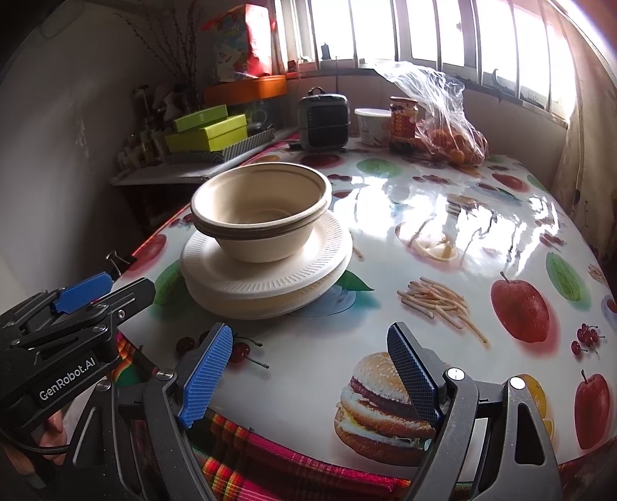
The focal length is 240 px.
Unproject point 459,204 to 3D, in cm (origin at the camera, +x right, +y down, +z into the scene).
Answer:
(23.1, -8.7, 30.2)

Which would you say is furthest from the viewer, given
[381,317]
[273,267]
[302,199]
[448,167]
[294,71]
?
[294,71]

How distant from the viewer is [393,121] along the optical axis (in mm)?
437

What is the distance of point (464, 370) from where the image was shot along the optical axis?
13.7 centimetres

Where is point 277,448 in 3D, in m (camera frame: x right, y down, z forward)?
(-0.020, 0.120, 0.117)

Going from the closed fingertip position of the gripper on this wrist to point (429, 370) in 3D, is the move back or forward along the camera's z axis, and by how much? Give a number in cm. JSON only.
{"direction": "back", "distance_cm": 5.6}

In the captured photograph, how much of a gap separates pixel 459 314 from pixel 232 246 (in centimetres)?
20.4

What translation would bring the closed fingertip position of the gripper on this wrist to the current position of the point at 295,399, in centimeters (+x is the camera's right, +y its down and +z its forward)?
(-1.0, 5.7, 1.3)

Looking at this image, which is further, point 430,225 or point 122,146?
point 122,146

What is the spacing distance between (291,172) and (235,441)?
258 mm

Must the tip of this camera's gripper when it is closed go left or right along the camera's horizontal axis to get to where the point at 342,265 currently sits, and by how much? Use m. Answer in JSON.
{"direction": "right", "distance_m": 0.029}

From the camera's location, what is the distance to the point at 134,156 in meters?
0.74

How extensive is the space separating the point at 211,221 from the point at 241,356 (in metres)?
0.11

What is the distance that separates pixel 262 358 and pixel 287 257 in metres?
0.10

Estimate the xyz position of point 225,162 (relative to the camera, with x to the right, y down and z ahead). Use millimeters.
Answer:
(-215, -260, 553)

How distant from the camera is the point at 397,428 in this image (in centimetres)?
11.6

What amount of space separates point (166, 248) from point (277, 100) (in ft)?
2.31

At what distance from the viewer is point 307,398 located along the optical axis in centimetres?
14.2

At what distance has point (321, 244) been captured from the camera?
0.23 meters

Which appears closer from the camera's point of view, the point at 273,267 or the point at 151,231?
the point at 273,267

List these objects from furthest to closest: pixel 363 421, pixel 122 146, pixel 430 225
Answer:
pixel 122 146
pixel 430 225
pixel 363 421

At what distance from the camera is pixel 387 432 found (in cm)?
11.6

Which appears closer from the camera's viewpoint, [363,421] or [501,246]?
[363,421]

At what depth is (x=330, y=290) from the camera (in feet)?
0.69

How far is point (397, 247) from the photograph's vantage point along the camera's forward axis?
24.4cm

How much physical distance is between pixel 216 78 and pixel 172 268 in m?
0.76

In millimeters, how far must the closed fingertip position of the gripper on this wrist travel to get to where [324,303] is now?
73
